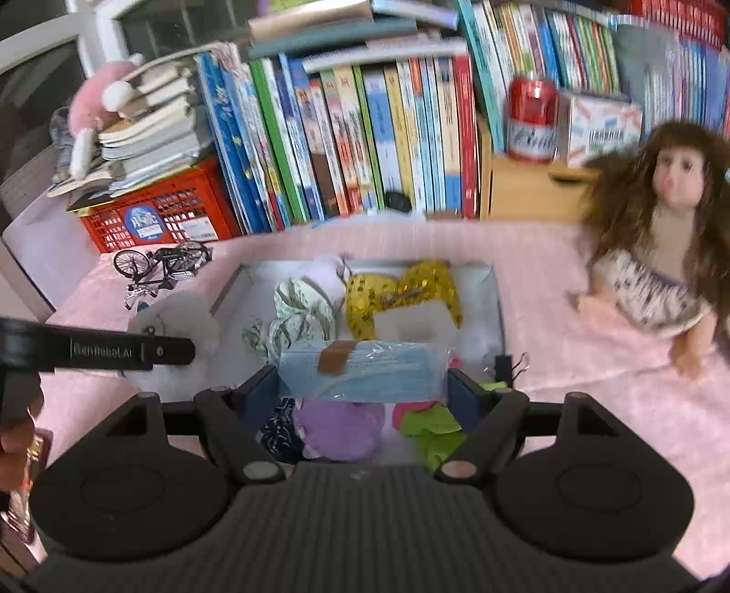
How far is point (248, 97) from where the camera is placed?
375 mm

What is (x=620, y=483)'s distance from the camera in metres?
0.042

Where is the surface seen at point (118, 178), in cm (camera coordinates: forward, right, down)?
(42.9, -39.7, -18.5)

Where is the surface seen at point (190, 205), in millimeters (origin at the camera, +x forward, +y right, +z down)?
(473, -268, -135)

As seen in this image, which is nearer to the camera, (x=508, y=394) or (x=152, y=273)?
(x=508, y=394)

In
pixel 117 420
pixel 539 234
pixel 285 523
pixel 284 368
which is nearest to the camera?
pixel 285 523

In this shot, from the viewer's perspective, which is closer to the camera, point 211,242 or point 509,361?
point 509,361

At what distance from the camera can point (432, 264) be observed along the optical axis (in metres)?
0.336

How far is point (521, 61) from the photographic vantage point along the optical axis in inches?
13.16

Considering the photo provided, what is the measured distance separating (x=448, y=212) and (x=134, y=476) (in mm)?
496

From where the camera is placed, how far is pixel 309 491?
0.165 ft

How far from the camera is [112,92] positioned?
1.110ft

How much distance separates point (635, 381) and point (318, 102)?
0.483 metres

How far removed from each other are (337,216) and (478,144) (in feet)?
0.786

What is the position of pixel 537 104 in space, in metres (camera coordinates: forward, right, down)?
(0.314, 0.205, -0.218)

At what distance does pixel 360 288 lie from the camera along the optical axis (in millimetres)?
329

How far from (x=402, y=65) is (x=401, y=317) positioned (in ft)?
1.021

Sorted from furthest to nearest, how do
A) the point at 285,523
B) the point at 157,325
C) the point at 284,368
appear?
the point at 157,325
the point at 284,368
the point at 285,523

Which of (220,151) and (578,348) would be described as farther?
(220,151)

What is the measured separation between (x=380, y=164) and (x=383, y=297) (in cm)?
23.6

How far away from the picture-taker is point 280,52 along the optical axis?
1.122 feet

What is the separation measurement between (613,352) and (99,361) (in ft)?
1.308

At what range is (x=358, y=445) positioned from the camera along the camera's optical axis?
0.223 meters
